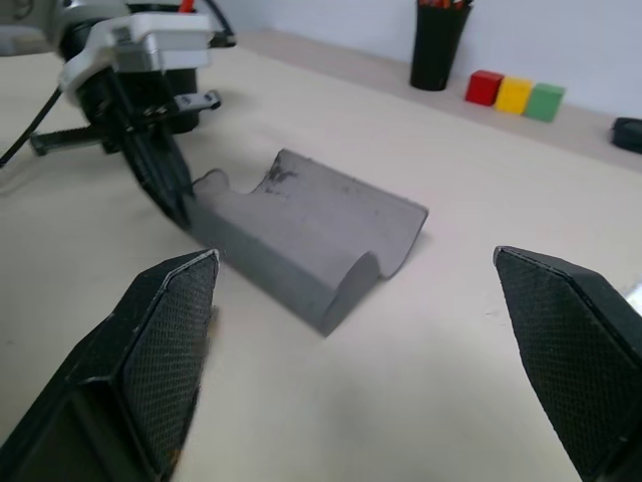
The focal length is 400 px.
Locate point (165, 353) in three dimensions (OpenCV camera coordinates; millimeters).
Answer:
(-26, 20, 69)

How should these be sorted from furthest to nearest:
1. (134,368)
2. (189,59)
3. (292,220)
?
(292,220) → (189,59) → (134,368)

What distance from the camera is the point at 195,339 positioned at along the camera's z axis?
8.4 centimetres

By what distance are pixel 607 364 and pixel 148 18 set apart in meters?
0.230

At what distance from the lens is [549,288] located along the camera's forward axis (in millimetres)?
77

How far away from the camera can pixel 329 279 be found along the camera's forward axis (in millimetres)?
218

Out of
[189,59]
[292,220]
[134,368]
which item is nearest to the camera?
[134,368]

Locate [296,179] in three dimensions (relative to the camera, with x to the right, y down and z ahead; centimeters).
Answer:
(-1.7, -4.9, 32.3)

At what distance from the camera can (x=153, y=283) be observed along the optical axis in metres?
0.073

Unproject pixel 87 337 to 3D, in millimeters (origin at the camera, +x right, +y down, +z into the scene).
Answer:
(-36, 16, 62)

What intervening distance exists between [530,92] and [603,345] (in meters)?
0.582

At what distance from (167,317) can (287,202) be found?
0.253 metres

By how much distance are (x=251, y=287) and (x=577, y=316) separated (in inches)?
8.05

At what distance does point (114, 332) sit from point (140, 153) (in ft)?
0.695

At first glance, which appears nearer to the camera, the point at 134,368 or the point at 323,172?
the point at 134,368

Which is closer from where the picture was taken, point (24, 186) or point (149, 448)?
point (149, 448)

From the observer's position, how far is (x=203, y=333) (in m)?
0.090

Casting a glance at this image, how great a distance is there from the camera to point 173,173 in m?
0.260

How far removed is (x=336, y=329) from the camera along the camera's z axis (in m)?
0.228

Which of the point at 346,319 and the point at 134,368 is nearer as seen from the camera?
the point at 134,368

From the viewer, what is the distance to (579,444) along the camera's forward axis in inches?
2.67

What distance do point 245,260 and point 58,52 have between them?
0.622ft

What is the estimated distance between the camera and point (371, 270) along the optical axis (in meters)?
0.246
